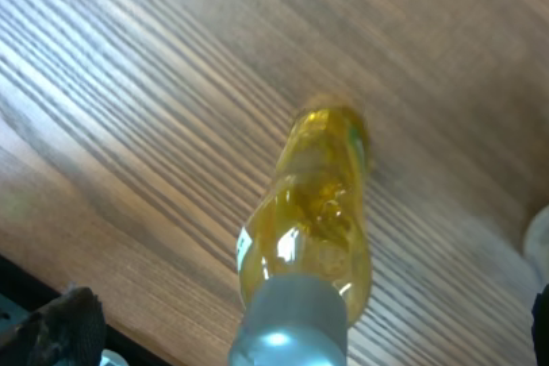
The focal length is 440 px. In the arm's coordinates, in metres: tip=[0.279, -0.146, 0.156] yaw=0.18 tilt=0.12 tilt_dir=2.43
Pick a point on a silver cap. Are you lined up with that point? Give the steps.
Silver cap: pixel (287, 353)
Spot straight below the gripper: (330, 195)
Offset right in the picture ≈ -0.007 m
Offset up in the picture ≈ -0.018 m
Picture right, in the arm's axes = (cos(yaw), sin(yaw)) = (cos(0.18), sin(0.18)) = (0.984, 0.179)
Picture up, in the arm's axes = (-sin(yaw), cos(yaw)) = (-0.179, 0.984)
Move = offset right * picture right + offset up * picture up = -0.007 * (0.984, 0.179) + (-0.018) * (-0.179, 0.984) = (-0.004, -0.019) m
New position = tip + move = (0.279, -0.146) + (-0.004, -0.019) = (0.275, -0.165) m
Length of the move = sqrt((-0.004)^2 + (-0.019)^2) = 0.019 m
Lined up (within 0.02 m)? 0.019 < 0.02, so yes
